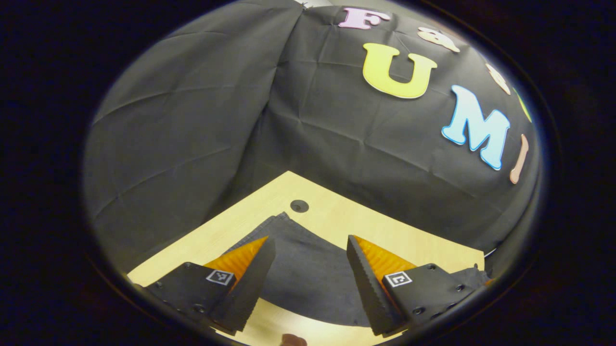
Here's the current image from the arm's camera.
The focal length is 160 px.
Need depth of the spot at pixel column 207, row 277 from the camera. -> 5.4 cm
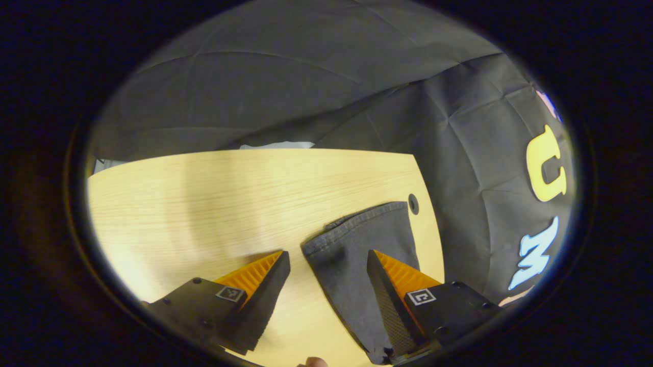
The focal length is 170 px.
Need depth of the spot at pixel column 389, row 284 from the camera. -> 8.2 cm
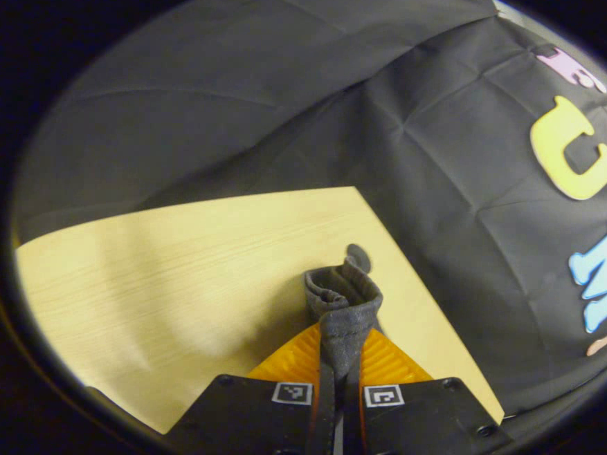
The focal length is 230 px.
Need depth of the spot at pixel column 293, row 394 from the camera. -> 5.6 cm
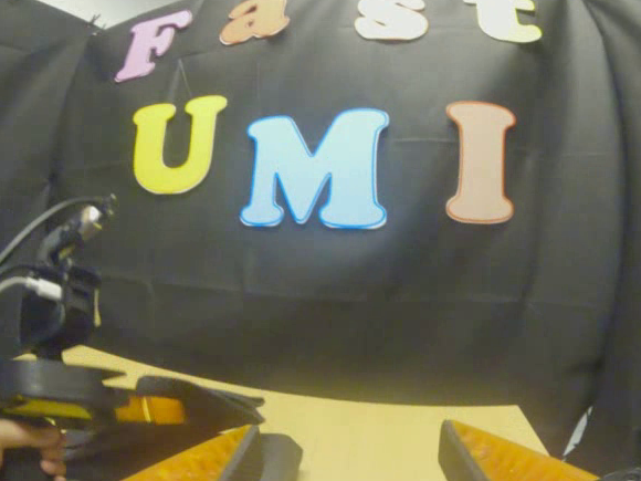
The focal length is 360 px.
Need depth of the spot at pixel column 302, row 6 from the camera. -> 85.5 cm
